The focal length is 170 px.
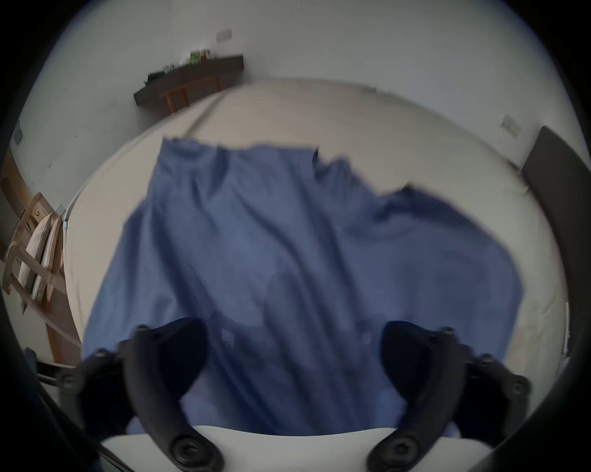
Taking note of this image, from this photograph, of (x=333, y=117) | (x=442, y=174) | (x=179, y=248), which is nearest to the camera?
(x=179, y=248)

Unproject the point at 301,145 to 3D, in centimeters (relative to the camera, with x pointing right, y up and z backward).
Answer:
(1.0, 17.4, -30.4)

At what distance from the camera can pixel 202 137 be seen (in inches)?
13.77

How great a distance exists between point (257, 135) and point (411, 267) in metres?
0.370

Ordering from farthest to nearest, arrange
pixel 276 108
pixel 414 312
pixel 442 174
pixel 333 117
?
pixel 276 108, pixel 333 117, pixel 442 174, pixel 414 312

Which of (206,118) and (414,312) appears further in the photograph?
(206,118)

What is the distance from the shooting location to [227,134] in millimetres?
347

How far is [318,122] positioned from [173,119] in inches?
23.96

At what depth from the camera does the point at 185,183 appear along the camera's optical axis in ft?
0.769

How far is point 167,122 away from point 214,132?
0.412 meters

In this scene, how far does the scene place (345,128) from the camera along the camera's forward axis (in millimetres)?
358

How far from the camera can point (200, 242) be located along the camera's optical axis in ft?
0.625

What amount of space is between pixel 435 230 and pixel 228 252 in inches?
10.53

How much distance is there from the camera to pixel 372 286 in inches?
6.42

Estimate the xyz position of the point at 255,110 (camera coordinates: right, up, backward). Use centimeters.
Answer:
(-12.6, 39.6, -44.4)

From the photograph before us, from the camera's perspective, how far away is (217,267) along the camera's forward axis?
0.175 meters

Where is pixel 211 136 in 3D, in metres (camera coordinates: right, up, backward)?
(-0.203, 0.245, -0.348)

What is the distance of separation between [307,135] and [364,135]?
0.136m

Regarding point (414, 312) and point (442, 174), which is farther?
point (442, 174)

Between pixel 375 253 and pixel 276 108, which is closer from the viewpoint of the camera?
pixel 375 253

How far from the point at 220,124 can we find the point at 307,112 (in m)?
0.246

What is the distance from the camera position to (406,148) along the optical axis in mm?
321

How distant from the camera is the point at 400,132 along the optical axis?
376mm
